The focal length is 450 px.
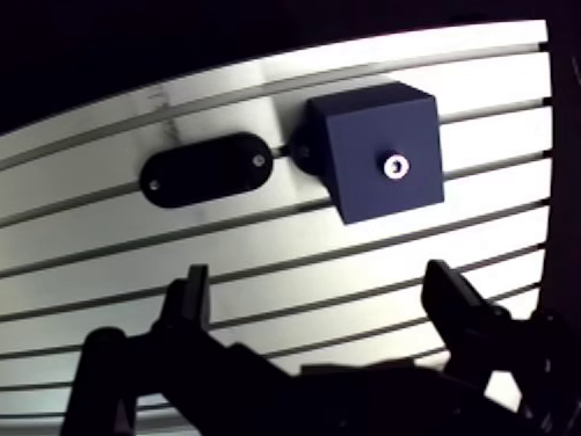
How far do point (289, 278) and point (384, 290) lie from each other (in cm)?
9.4

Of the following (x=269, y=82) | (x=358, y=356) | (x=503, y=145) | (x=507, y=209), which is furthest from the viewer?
(x=358, y=356)

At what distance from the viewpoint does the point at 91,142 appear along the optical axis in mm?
318

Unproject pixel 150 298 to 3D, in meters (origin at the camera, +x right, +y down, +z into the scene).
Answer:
(-0.127, 0.074, 0.387)

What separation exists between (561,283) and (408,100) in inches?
72.98

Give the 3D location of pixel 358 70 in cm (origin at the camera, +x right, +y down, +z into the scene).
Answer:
(5.4, -11.3, 32.6)

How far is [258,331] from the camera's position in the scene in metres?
0.413

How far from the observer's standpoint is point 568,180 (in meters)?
1.489

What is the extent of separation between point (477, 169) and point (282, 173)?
175 mm

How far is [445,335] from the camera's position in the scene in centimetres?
15.1

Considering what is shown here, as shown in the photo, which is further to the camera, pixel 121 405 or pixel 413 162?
pixel 413 162

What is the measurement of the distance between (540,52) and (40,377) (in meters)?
0.601

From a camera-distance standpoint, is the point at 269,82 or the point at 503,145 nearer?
the point at 269,82

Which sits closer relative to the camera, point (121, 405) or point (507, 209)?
point (121, 405)

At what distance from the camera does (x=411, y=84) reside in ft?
1.081

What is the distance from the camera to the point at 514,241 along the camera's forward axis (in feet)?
1.325

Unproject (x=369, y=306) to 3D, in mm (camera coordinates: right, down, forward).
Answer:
(76, 84, 415)

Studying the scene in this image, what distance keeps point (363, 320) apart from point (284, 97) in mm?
225

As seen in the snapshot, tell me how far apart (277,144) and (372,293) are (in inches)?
6.75

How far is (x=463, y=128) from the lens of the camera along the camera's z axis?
0.349 metres

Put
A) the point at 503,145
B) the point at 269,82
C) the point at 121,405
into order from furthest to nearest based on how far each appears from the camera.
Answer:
1. the point at 503,145
2. the point at 269,82
3. the point at 121,405

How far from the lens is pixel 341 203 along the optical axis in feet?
0.943

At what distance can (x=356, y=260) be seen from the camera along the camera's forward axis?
39.1cm
